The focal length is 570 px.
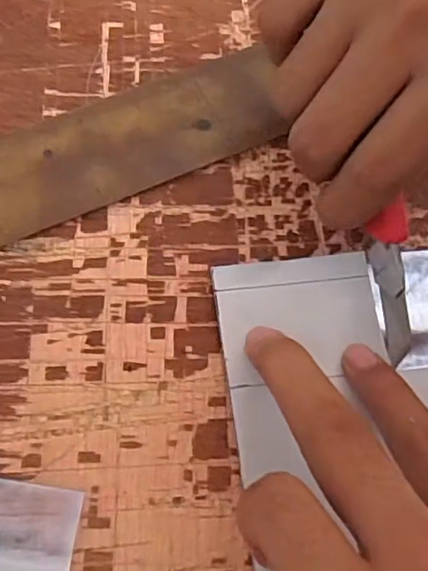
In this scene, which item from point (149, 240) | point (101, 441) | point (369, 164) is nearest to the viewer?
point (369, 164)

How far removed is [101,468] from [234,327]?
69 mm

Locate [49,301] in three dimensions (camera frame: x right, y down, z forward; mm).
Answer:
(-64, 6, 219)

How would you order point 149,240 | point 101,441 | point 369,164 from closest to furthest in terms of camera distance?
point 369,164 < point 101,441 < point 149,240

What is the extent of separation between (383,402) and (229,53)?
0.540 feet

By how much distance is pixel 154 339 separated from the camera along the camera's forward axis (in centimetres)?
22.0

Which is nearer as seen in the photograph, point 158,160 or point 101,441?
point 101,441

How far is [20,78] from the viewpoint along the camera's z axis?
0.244 meters

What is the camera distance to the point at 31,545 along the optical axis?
0.642 feet

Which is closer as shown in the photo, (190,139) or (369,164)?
(369,164)

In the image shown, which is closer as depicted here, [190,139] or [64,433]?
[64,433]

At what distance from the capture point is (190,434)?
0.697ft

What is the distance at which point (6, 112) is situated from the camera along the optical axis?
0.239 m

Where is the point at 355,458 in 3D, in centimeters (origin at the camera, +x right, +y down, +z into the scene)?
(3.6, 4.4, 16.0)

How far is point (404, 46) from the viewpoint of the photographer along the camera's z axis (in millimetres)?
172

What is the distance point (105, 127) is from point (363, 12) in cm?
11.4

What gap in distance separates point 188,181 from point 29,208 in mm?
67

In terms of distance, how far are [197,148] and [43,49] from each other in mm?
90

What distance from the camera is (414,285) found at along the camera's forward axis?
0.234 m

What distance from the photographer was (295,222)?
24.0cm

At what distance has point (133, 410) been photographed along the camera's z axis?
21.3 centimetres

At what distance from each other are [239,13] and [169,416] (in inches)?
7.43

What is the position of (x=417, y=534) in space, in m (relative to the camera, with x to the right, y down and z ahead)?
(0.046, 0.056, 0.144)
